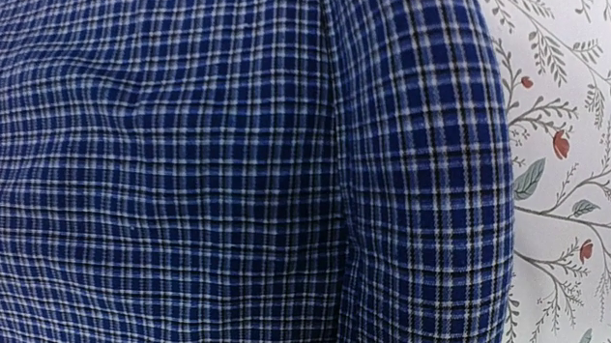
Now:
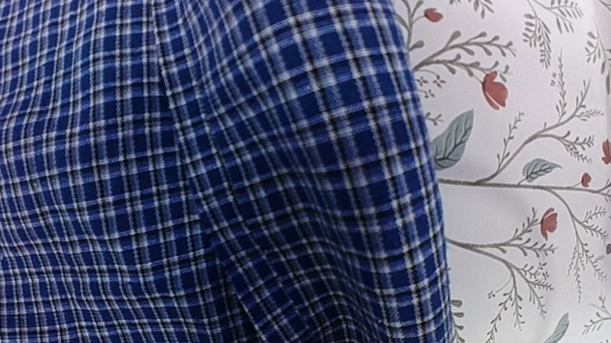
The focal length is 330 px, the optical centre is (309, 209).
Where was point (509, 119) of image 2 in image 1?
[567, 167]
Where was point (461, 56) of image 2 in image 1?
[542, 116]
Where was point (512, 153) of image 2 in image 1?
[567, 193]
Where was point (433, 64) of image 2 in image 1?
[523, 120]
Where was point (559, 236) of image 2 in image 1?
[592, 262]
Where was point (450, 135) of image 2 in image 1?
[528, 175]
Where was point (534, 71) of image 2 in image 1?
[589, 131]
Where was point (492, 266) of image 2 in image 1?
[543, 278]
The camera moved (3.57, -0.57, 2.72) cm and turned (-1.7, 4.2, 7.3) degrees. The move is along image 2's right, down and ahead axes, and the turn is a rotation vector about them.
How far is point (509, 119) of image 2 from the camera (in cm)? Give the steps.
Match in image 1: (567, 167)
Lens distortion: too large to triangulate
Depth ≈ 9.6 cm
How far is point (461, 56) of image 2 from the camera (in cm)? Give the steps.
Match in image 1: (542, 116)
Lens distortion: too large to triangulate
Depth ≈ 9.0 cm
